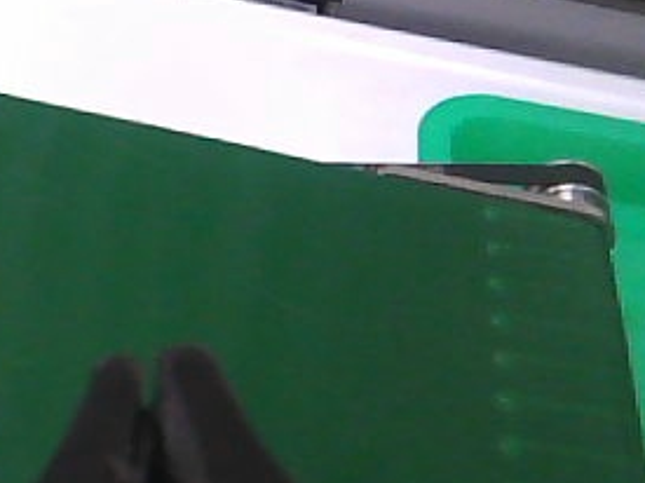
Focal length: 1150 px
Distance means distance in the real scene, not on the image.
Measure how far point (17, 343) and point (331, 155) are from each other. A rough figure will do. Reply in plain English. Estimated: 0.22 meters.
Camera distance of point (273, 195)? A rough figure will do. Reply in plain English. It's about 0.37 meters away.
distance camera point (331, 155)
A rough figure will do. Reply in plain English. I'd estimate 0.50 meters.
